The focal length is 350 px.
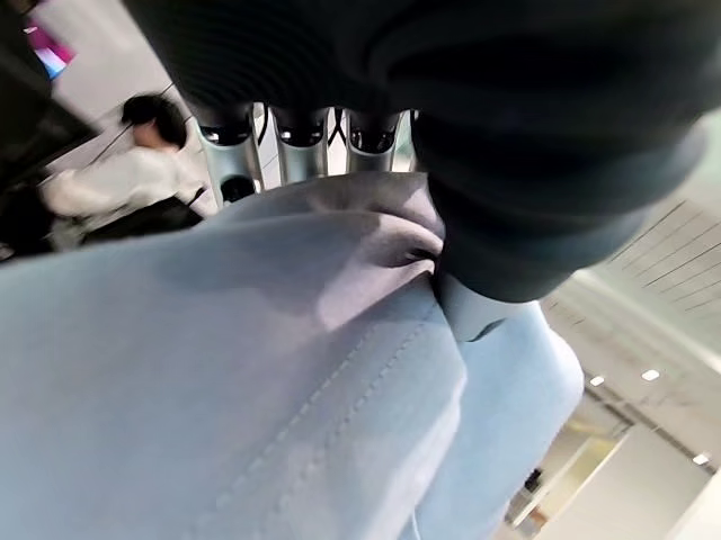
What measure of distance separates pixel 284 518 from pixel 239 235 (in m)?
0.062

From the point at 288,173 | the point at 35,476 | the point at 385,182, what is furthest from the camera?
the point at 288,173

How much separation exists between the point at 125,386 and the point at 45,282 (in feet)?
0.111

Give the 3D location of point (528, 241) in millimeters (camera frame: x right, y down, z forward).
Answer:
(30, -9, 66)

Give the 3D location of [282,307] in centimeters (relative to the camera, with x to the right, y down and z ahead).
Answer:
(-2.0, 0.4, 8.1)

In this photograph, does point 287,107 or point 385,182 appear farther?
point 385,182

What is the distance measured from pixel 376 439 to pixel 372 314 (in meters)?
0.028

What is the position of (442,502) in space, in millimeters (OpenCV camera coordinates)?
(20, 58, 97)

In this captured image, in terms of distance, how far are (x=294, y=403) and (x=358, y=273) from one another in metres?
0.033

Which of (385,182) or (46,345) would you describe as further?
(385,182)

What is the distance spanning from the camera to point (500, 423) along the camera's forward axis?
0.333 ft

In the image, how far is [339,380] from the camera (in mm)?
78

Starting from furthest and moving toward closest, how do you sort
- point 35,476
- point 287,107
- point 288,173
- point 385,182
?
point 288,173, point 385,182, point 287,107, point 35,476

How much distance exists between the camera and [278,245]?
0.087 meters

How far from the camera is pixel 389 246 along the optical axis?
3.61 inches

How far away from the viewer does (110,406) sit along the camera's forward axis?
67 mm

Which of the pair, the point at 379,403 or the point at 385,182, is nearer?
the point at 379,403

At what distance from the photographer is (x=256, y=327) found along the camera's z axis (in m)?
0.078

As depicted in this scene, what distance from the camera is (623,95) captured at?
4.6cm

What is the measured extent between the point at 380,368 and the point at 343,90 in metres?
0.062

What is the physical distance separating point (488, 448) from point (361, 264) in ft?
0.211

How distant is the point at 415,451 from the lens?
0.076 m

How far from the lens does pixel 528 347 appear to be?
0.339 feet
